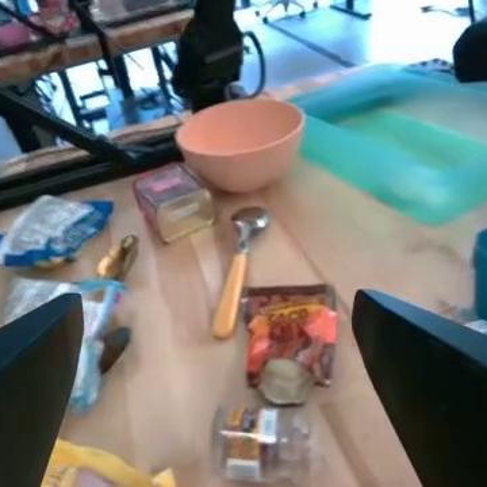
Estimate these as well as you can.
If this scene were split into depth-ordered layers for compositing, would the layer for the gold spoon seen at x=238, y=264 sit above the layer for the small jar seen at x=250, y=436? No
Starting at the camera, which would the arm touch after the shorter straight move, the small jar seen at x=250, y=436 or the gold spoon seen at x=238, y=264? The small jar
